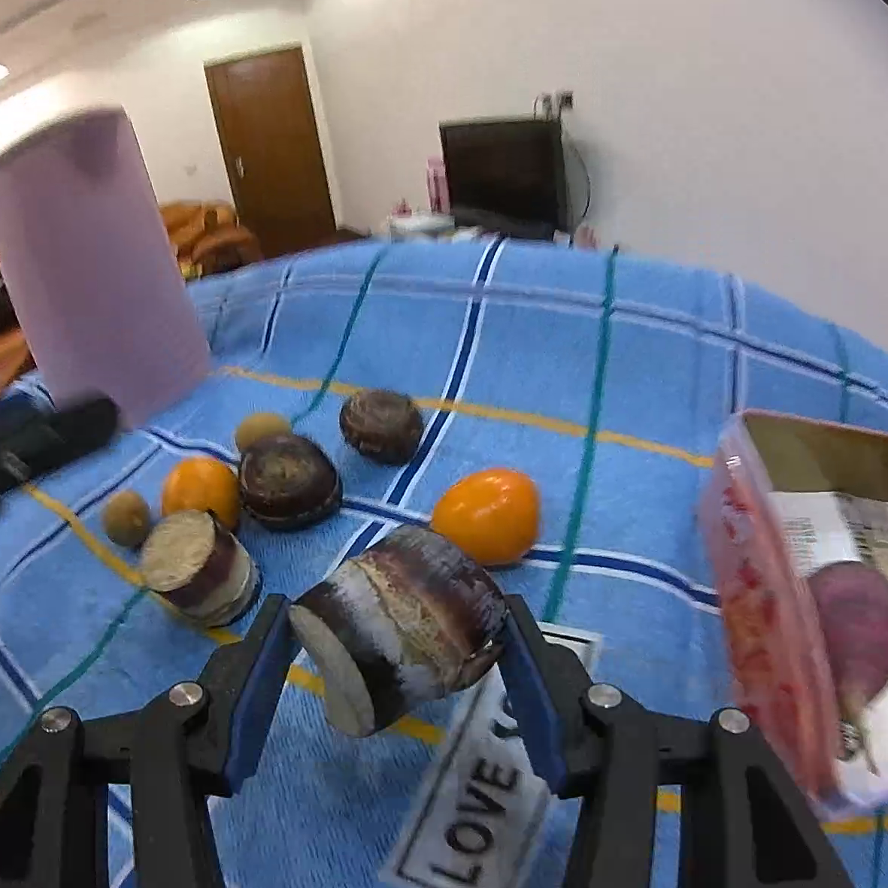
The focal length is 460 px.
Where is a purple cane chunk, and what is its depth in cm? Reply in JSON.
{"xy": [405, 628], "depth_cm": 9.1}
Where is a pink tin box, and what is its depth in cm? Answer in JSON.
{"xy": [762, 615], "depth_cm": 10.6}
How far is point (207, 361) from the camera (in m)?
0.335
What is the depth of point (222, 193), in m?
3.381
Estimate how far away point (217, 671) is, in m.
0.085
